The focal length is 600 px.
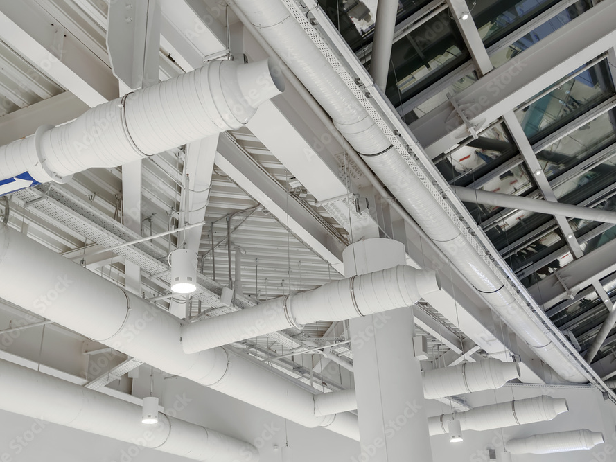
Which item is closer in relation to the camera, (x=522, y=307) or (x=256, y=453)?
(x=522, y=307)

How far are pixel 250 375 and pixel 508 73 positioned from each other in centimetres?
593

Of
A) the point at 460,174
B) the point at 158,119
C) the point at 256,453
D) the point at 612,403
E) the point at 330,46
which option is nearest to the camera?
the point at 158,119

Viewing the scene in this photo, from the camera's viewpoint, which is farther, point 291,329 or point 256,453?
point 256,453

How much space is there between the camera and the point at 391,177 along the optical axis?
6.93m

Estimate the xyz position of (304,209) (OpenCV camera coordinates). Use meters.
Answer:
(-0.05, -0.32, 8.77)

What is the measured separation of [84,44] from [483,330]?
8870 millimetres

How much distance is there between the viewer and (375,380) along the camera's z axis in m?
7.16

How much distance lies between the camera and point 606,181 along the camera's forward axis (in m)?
10.7

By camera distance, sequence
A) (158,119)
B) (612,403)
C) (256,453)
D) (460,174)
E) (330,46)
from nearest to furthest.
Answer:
(158,119) → (330,46) → (460,174) → (256,453) → (612,403)

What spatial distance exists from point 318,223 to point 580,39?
13.8 feet

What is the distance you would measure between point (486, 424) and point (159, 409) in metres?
6.59

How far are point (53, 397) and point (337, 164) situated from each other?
5832 mm

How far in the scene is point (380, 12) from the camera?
5.93 meters

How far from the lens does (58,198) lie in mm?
6825

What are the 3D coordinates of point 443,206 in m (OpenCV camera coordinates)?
(1.72, -0.31, 7.56)

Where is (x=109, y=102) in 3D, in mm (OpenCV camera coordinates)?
(-1265, -815, 3760)

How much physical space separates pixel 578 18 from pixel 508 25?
80cm

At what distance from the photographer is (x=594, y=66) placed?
27.3 ft

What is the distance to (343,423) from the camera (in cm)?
1304

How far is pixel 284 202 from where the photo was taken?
8.36 meters

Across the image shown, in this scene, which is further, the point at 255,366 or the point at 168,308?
the point at 168,308

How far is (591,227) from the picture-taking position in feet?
38.3
